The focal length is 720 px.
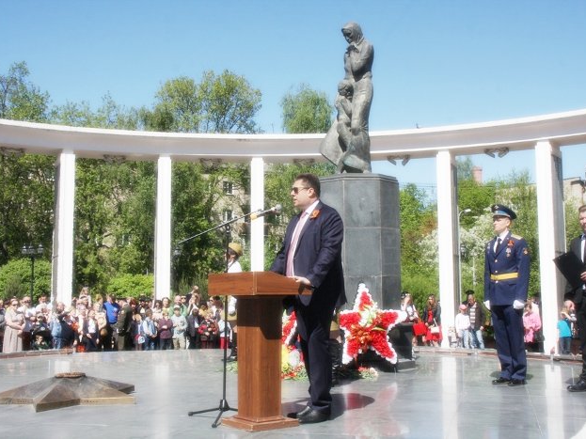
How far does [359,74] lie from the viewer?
10799 mm

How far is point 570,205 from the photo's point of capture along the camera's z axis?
5256cm

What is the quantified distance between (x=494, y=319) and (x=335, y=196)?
2.86m

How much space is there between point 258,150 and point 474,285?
2697 cm

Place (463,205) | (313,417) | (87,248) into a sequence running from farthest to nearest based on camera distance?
(463,205) > (87,248) > (313,417)

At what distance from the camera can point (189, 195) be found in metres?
44.8

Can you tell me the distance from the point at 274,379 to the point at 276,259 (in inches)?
46.9

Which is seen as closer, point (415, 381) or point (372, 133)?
point (415, 381)

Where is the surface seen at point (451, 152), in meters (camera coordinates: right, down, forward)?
(5.05, -2.14, 22.99)

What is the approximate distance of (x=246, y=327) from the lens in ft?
18.4

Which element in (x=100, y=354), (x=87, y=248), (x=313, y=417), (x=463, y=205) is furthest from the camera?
(x=463, y=205)

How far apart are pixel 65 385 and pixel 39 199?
127 feet

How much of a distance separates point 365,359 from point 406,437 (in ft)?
13.9

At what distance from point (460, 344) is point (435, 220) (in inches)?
1846

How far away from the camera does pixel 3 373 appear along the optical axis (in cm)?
1025

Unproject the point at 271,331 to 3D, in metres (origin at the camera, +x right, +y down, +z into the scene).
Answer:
(-0.17, 0.87, 5.60)

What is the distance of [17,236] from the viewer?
43.1m

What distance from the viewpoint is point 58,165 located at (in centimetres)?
2283

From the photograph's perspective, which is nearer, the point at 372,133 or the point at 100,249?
the point at 372,133

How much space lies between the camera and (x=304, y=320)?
19.8 feet

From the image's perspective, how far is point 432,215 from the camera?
70.7 metres

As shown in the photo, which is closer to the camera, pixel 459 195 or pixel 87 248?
pixel 87 248

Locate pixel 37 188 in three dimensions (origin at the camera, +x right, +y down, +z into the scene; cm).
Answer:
(-1547, -188, 4306)
